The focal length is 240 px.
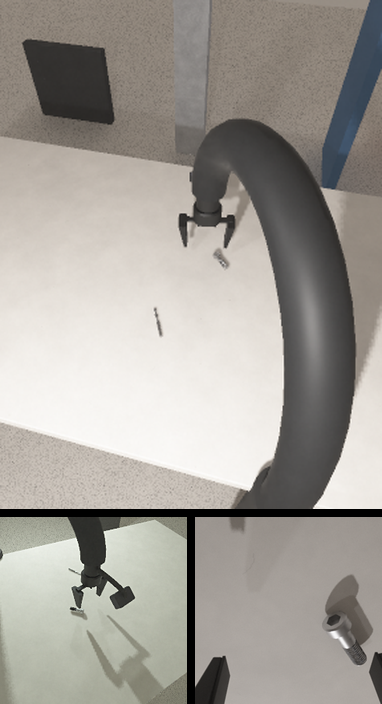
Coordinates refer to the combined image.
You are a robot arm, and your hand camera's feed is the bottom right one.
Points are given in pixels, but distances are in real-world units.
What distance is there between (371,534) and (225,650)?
133 millimetres

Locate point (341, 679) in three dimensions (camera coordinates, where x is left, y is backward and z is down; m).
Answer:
(-0.048, -0.215, 0.063)

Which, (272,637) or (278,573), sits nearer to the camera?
(278,573)

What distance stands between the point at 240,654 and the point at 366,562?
0.386ft

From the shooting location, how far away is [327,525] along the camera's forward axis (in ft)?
0.44

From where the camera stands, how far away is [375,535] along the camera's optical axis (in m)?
0.14

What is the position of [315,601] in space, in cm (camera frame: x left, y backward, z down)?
(-1.9, -16.3, -0.6)

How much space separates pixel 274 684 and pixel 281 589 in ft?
0.33

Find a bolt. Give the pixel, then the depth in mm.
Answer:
(341, 631), 155 mm

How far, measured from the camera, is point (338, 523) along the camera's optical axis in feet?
0.43

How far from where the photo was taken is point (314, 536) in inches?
5.36

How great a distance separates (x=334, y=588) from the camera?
0.16m

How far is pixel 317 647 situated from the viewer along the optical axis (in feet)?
0.62

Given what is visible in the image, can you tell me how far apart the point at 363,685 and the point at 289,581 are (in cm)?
13.1

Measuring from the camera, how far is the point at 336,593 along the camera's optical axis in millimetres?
160

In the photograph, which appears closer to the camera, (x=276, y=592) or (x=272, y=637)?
(x=276, y=592)

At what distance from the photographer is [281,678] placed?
0.690 feet
